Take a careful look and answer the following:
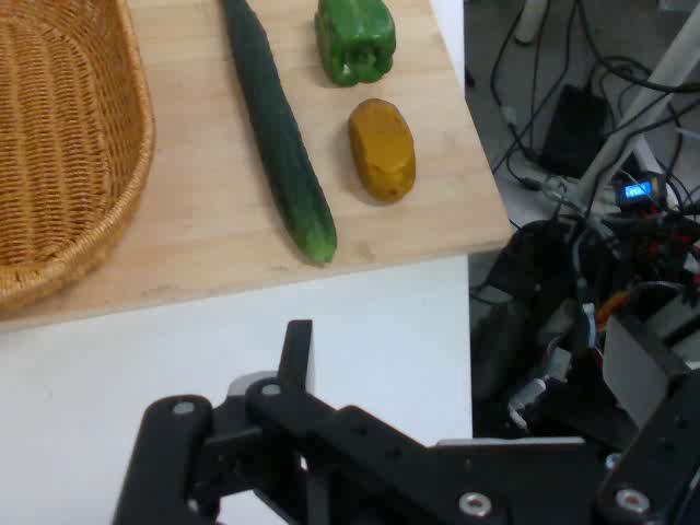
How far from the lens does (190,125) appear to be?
23.58 inches

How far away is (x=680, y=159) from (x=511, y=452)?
1.447 meters

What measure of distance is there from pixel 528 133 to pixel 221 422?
4.439 feet

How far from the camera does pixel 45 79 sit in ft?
1.956

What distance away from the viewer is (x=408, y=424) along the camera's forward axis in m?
0.505

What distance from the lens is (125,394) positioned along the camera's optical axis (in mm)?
494

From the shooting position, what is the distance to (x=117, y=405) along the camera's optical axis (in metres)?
0.489

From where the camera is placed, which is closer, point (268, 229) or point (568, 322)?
point (268, 229)

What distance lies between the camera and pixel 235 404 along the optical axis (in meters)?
0.140

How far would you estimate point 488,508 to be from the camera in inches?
3.66

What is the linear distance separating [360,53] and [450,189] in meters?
0.149

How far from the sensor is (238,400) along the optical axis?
141 millimetres

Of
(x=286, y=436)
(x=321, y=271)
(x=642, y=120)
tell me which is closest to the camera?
(x=286, y=436)

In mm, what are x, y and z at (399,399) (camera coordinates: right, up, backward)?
(38, -107, -513)

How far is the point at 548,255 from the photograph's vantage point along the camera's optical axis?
1.050 metres

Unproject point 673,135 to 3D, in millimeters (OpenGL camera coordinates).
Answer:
(680, 267, -1409)

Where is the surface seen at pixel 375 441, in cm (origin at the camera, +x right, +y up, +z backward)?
(0.4, -3.0, -11.2)

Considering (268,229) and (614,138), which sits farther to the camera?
(614,138)

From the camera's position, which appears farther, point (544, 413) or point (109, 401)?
point (544, 413)

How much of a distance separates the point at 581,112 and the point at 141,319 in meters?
1.132

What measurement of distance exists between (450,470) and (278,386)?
0.156 feet

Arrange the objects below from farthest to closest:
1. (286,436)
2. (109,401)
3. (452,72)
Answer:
1. (452,72)
2. (109,401)
3. (286,436)

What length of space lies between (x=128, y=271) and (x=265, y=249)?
0.109m
